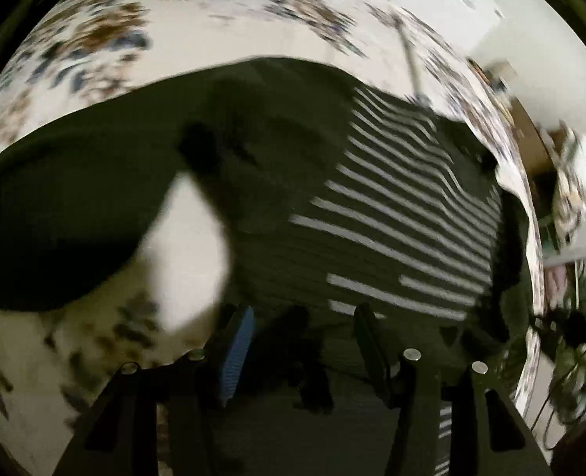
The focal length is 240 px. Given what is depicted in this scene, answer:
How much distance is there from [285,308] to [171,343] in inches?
2.99

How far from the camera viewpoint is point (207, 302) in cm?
13.6

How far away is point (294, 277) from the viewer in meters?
0.155

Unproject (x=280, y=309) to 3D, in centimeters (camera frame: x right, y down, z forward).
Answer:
(-0.8, 4.5, 14.7)

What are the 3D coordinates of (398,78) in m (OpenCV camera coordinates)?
(0.165, -0.260, 0.296)

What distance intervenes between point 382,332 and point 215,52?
0.935 ft

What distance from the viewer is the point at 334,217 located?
17.8cm

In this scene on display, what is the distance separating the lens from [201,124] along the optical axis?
158mm

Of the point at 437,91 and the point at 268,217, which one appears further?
the point at 437,91

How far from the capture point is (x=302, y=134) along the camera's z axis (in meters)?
0.182

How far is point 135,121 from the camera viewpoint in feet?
0.454

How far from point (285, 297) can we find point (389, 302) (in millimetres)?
88

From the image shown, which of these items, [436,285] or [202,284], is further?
[436,285]

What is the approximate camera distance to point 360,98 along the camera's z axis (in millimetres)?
227

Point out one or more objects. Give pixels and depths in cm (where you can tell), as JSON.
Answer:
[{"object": "floral blanket", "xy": [191, 47]}, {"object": "dark garment", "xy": [262, 199], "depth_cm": 16.1}]

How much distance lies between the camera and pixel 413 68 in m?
0.335

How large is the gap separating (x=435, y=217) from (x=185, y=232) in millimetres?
233

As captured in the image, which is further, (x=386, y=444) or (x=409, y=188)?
(x=409, y=188)
